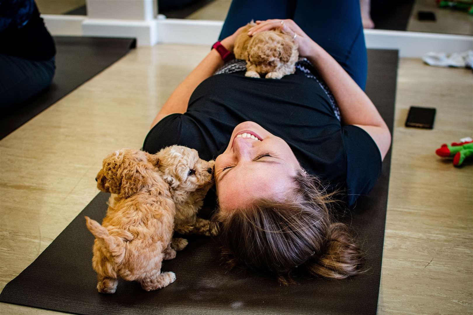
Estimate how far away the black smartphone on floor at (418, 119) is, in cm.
260.0
